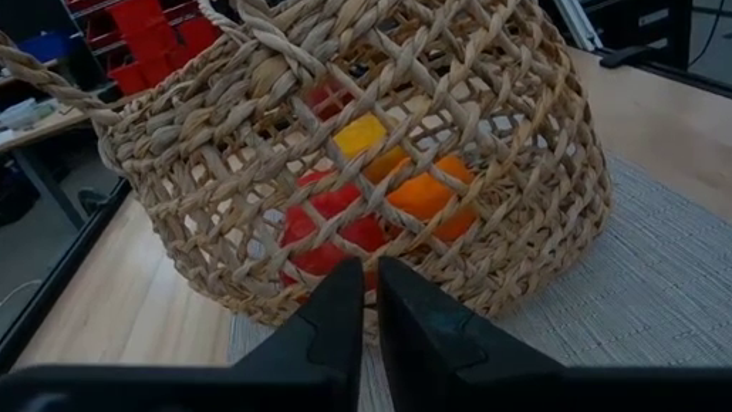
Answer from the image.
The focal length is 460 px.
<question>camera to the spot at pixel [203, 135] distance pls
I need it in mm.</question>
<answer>190 millimeters</answer>
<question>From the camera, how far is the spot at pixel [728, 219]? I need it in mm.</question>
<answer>320 millimeters</answer>
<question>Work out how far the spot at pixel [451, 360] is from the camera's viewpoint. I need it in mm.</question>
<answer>63 millimeters</answer>
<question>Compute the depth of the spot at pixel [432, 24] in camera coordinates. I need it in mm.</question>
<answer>186 millimeters</answer>
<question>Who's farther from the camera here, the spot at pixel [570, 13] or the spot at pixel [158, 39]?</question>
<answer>The spot at pixel [158, 39]</answer>
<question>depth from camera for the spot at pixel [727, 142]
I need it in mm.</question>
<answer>393 millimeters</answer>
